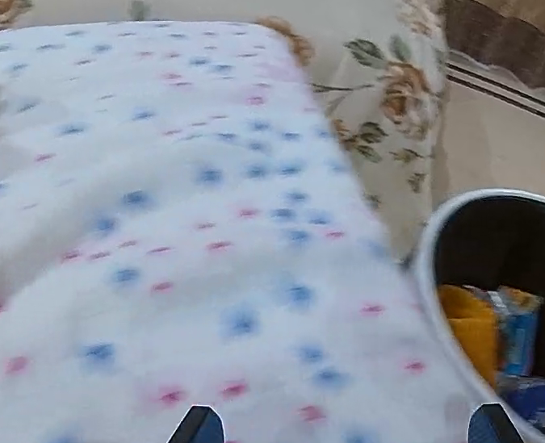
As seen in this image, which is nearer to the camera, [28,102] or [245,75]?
[28,102]

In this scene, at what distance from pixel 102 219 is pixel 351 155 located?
0.71m

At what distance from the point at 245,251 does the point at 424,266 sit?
0.308ft

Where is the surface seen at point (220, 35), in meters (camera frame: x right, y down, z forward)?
(-0.042, -0.140, 0.359)

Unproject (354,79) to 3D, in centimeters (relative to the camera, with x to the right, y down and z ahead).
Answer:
(13.1, -24.0, 80.5)

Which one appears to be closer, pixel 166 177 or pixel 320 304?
pixel 320 304

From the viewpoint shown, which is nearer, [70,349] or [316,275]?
[70,349]

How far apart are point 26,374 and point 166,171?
114 millimetres

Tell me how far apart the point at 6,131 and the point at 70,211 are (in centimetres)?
8.3

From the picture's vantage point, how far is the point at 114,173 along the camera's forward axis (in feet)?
0.73

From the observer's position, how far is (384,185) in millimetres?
874

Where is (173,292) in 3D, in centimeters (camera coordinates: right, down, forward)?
(-3.7, 2.5, 18.1)

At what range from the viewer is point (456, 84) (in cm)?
162.3

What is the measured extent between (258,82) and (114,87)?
88 millimetres

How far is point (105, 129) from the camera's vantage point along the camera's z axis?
24.8cm

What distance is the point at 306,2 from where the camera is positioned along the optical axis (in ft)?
2.57

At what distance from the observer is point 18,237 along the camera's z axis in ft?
0.62

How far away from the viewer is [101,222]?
0.20 metres

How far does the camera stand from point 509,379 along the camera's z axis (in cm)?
30.1

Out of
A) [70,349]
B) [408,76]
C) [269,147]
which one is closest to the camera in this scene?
[70,349]

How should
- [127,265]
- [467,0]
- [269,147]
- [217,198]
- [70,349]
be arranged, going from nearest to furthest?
[70,349], [127,265], [217,198], [269,147], [467,0]

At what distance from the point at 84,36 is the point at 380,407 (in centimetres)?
31.9

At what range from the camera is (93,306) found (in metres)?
0.17
